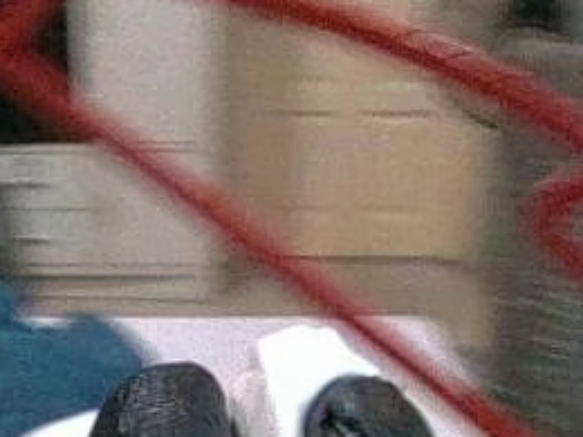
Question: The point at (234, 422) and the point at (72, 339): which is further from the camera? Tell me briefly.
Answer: The point at (72, 339), by depth.

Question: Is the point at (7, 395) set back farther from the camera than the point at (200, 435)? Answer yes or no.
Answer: yes

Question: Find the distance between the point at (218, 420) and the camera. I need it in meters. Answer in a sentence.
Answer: It's roughly 0.080 m from the lens.

